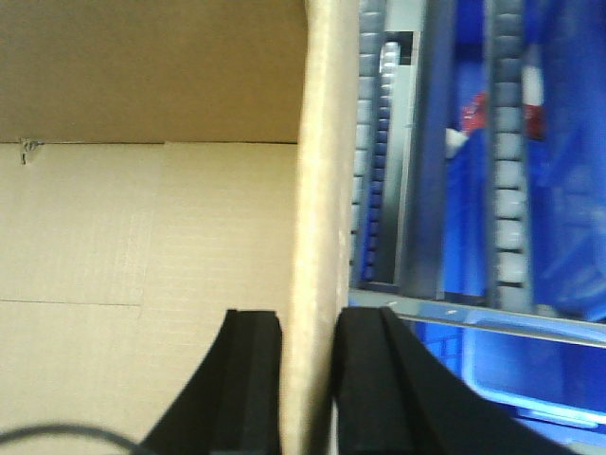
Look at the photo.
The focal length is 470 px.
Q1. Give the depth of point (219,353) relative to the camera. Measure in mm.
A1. about 98 mm

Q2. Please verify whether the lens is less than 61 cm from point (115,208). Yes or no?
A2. yes

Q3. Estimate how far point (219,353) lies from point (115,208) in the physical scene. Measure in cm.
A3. about 27.7 cm

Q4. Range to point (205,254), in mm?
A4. about 326 mm

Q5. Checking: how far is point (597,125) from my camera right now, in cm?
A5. about 34.0 cm

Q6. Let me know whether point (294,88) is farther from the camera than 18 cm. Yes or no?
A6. yes

